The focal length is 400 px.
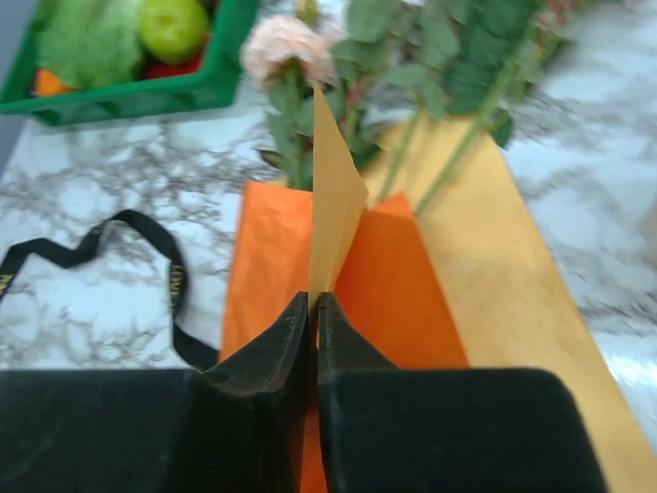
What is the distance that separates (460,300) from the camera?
0.296m

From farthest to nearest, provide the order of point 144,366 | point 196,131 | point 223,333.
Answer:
1. point 196,131
2. point 144,366
3. point 223,333

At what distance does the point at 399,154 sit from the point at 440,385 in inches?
12.50

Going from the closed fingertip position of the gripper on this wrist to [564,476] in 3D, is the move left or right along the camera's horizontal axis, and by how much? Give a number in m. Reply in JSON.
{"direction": "right", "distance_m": 0.023}

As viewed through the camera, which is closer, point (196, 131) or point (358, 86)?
point (358, 86)

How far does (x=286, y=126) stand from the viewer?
360 millimetres

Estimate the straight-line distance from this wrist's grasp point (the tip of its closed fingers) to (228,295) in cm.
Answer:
19.9

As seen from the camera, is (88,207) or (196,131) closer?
(196,131)

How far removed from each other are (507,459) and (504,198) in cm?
30.4

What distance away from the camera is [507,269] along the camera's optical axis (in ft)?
0.952

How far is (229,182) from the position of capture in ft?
1.375

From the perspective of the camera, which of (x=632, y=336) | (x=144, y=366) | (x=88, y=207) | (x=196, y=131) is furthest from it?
(x=88, y=207)

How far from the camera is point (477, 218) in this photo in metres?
0.309

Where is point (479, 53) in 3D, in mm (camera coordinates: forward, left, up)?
(322, -120, 157)

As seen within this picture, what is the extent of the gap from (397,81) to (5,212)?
575 millimetres

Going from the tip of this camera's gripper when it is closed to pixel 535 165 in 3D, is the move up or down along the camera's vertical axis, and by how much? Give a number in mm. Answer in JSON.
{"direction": "up", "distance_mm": 83}

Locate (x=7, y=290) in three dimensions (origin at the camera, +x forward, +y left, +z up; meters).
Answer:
(0.510, 0.415, -0.053)

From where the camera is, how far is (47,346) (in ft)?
1.485

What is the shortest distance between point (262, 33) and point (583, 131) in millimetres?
284

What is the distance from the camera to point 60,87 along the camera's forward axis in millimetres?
500

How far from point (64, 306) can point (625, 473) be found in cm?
53.6

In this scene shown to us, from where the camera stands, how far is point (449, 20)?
33.0 cm

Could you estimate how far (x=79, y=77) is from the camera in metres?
0.447

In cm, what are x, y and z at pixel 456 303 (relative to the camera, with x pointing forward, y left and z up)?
(29.7, -9.2, -4.0)

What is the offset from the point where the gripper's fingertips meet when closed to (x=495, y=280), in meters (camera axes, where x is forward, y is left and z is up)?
(0.142, -0.125, -0.004)

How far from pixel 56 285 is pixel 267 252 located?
332mm

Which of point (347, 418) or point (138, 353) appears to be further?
point (138, 353)
